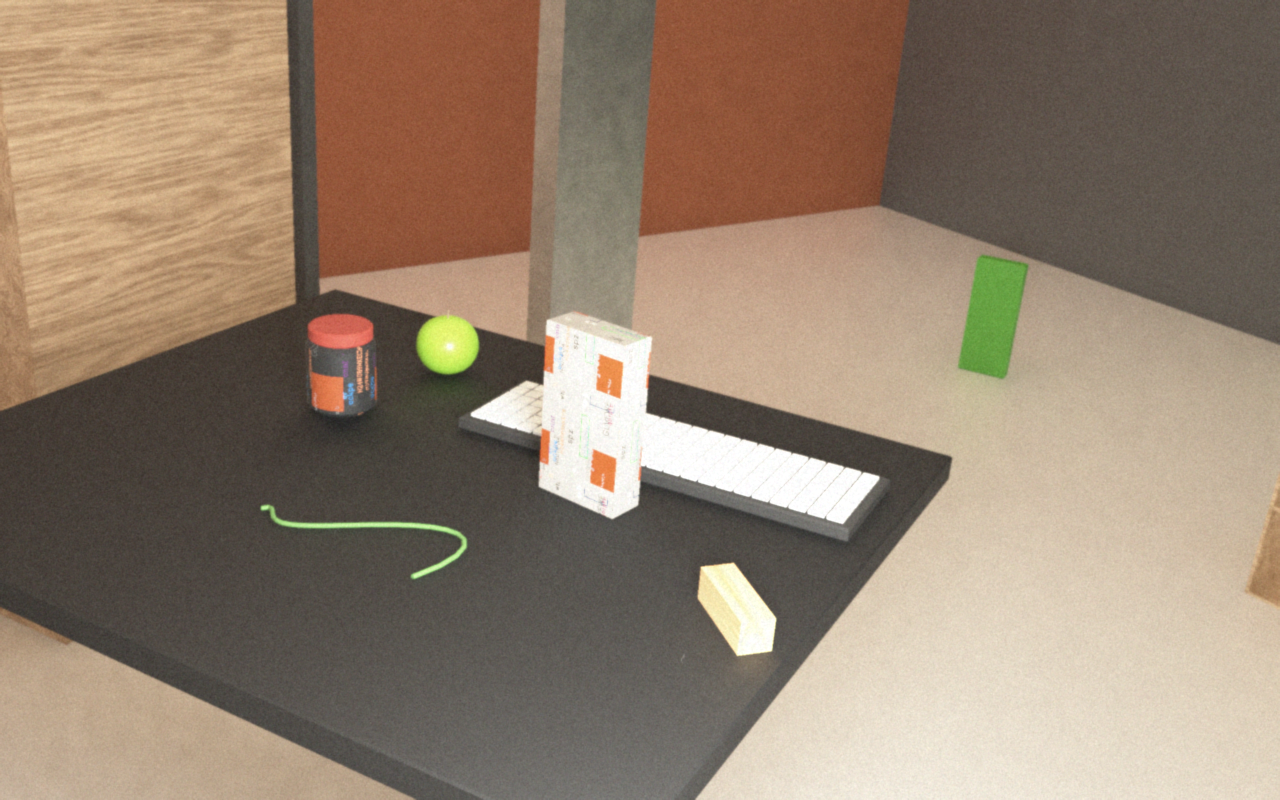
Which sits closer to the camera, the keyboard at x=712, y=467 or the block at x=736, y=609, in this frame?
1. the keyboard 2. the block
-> 2
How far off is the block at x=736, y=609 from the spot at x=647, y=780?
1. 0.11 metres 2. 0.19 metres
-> 2
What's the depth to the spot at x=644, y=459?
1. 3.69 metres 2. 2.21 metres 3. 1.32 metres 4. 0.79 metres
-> 3
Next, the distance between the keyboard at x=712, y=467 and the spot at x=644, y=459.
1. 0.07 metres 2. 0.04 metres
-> 1
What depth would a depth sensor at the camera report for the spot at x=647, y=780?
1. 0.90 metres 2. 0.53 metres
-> 1
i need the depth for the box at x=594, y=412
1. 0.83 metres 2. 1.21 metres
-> 2
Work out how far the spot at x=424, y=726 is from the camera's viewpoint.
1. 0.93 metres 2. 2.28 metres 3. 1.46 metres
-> 1
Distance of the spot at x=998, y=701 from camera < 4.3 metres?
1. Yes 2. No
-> 1
